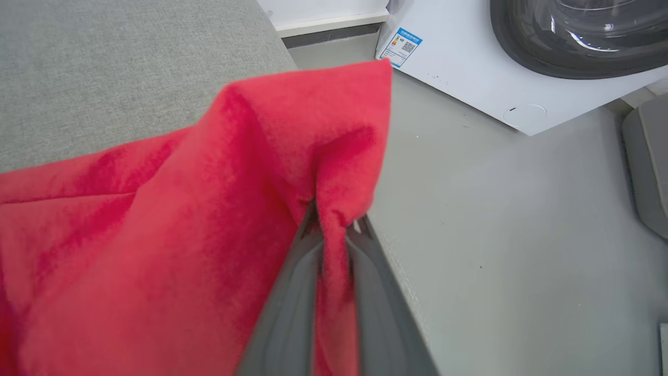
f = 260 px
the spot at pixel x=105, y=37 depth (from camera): 17.7cm.
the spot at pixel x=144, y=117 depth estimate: 16.8cm.
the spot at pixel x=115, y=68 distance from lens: 17.2cm.
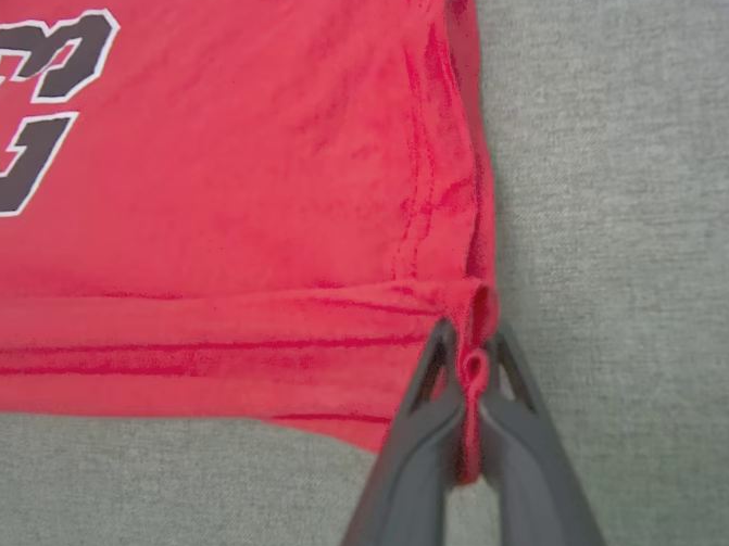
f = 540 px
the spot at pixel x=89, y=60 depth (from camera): 23.1cm.
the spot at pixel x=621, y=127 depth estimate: 14.0cm.
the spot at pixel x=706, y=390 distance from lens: 11.7cm.
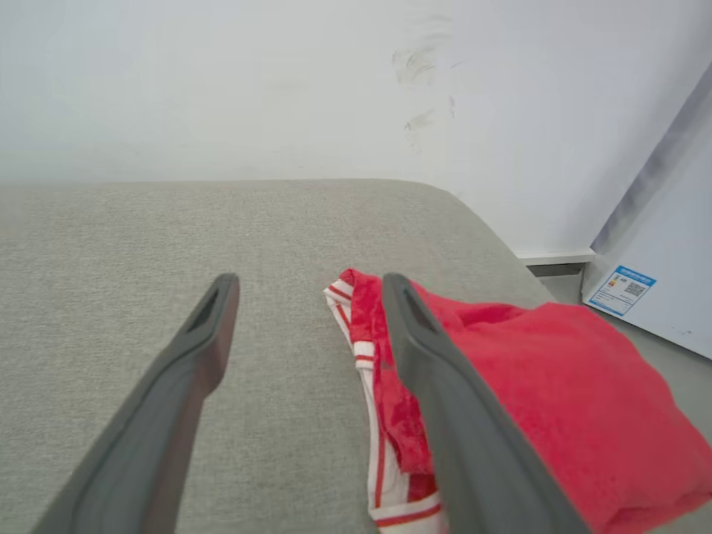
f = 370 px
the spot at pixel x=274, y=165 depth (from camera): 57.7cm.
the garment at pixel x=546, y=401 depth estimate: 19.1cm.
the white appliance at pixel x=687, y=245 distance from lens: 78.4cm.
